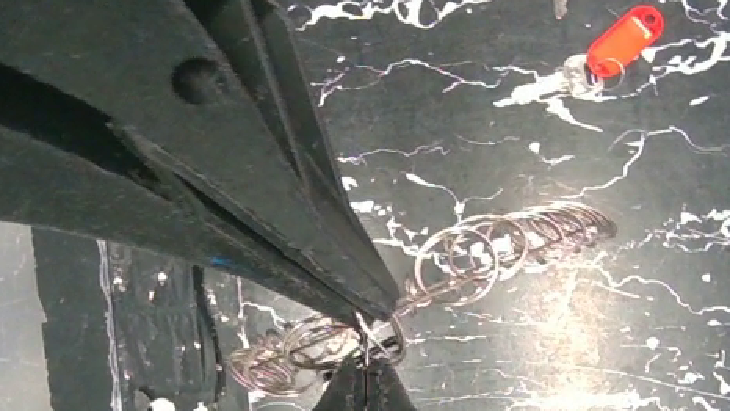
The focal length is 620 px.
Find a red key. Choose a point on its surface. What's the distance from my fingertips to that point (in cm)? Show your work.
Where the fingertips would meet: at (367, 372), depth ≈ 14.9 cm
Red key: at (621, 36), depth ≈ 35.4 cm
Forward = object depth − fingertip depth = 35.4 − 14.9 = 20.5 cm
Right of the fingertips ≈ 14.5 cm
Down from the fingertips ≈ -16.7 cm
Distance = √(forward² + right² + down²) = √(20.5² + 14.5² + (-16.7)²) = 30.2 cm
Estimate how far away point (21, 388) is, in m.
0.444
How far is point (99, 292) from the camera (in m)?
0.427
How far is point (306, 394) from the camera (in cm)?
40.5
